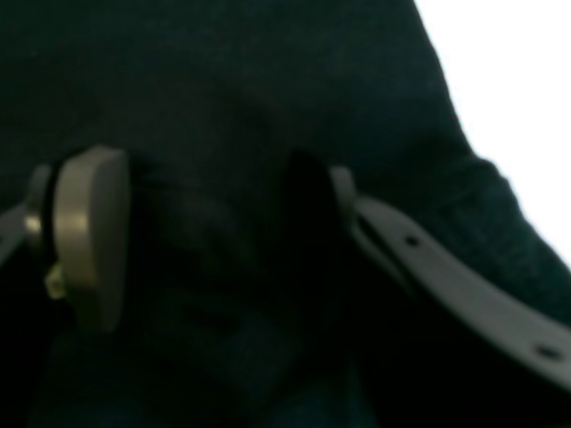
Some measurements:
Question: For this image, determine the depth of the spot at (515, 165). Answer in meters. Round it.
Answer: 0.16 meters

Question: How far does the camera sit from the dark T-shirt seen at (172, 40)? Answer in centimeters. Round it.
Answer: 13 centimeters

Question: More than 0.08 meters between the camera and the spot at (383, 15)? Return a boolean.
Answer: true

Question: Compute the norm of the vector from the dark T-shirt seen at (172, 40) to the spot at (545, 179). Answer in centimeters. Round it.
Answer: 13 centimeters

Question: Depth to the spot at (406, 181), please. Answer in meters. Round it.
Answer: 0.13 meters

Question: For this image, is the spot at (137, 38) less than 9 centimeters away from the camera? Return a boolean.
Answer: false

